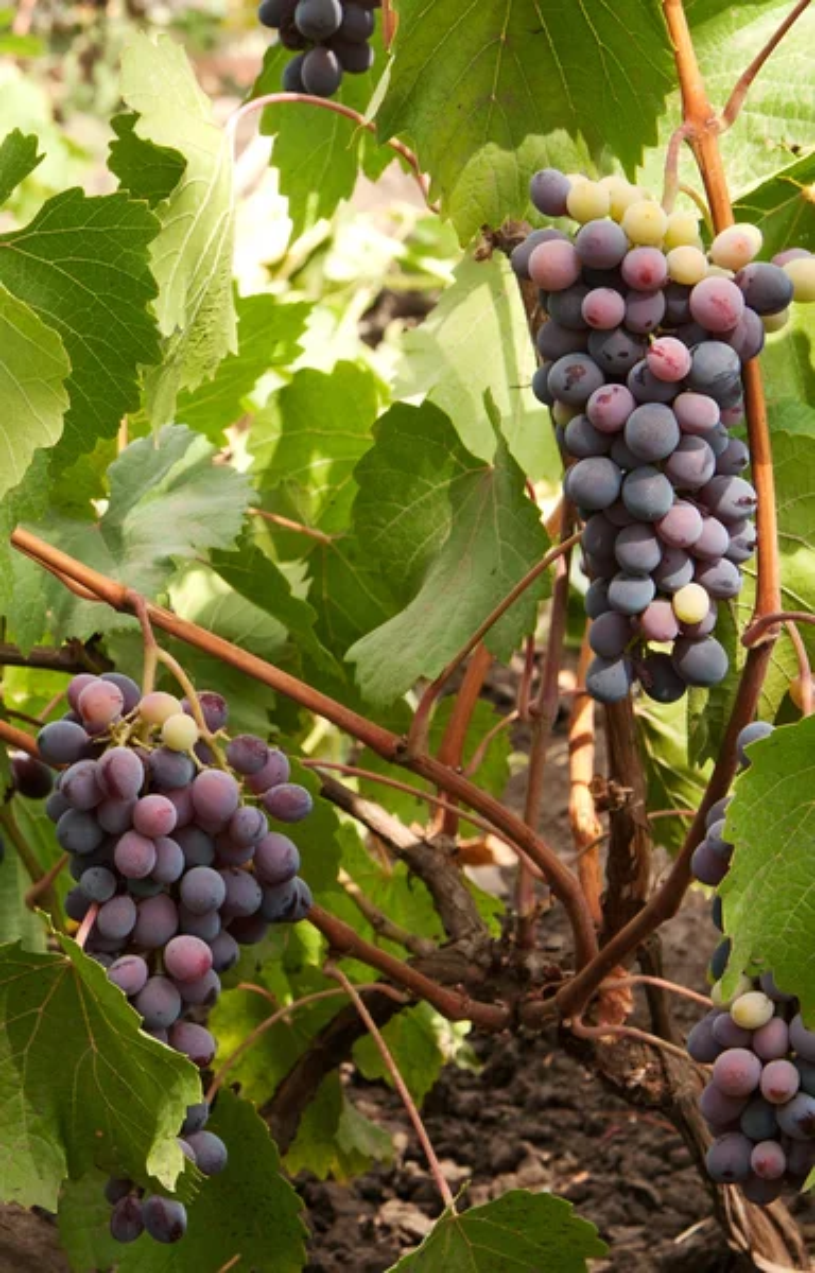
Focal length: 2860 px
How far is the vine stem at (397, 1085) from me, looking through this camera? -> Maybe 41.0 inches.
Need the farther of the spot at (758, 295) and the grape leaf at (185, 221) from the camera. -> The grape leaf at (185, 221) is further.
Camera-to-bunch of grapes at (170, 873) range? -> 36.4 inches or so.
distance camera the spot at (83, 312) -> It's 38.3 inches away.
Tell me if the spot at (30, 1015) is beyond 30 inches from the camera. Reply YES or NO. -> YES
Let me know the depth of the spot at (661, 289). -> That's 34.7 inches.
